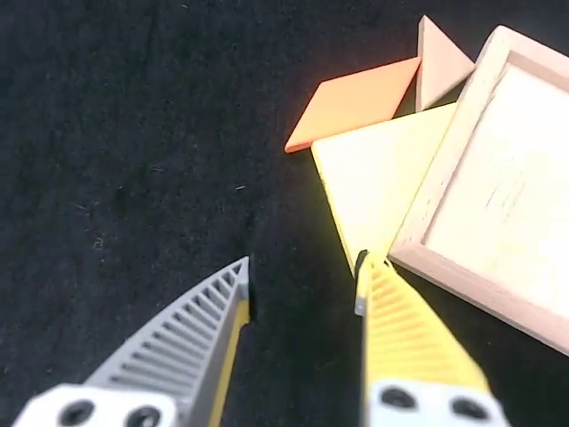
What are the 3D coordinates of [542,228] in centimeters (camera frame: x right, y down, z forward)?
(11.2, 0.8, 17.0)

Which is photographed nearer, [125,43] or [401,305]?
[401,305]

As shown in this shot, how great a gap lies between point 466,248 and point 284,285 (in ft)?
0.250

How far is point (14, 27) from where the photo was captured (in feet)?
0.621

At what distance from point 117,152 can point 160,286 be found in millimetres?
62

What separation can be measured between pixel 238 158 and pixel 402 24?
0.333 ft

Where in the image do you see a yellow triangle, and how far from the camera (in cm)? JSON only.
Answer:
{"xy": [382, 177], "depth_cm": 17.4}

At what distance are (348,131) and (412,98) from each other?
0.114ft

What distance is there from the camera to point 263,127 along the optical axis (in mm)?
181

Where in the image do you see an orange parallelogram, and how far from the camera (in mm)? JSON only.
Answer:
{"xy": [356, 102], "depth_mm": 181}

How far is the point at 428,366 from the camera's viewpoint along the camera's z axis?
8.5 cm

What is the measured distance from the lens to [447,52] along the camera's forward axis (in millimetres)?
184

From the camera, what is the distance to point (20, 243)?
169mm

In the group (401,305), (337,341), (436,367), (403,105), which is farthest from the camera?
(403,105)

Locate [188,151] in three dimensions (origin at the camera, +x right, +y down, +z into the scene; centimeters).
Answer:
(-3.8, -2.5, 17.8)

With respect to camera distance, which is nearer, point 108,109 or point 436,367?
point 436,367

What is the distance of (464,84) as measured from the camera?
0.609 ft

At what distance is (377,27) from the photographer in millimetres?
192

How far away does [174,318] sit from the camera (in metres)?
0.107

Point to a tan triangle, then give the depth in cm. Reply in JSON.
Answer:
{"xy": [439, 63], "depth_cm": 18.3}
